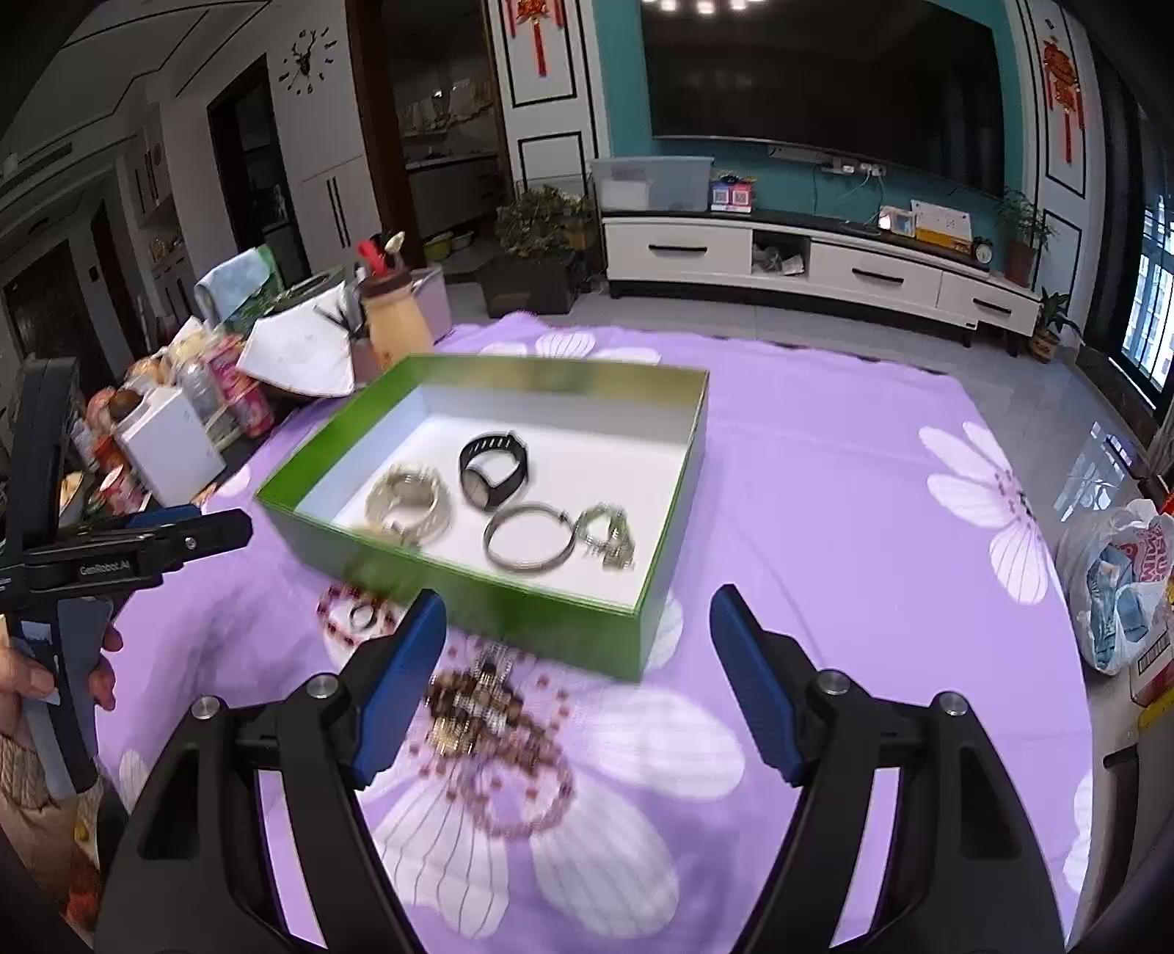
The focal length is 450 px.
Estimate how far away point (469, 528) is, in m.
0.32
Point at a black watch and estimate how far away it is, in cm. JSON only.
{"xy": [478, 492], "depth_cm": 31.7}
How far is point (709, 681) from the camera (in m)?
0.21
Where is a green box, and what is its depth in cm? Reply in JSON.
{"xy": [593, 634], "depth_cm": 19.3}
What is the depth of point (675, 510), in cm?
22.2
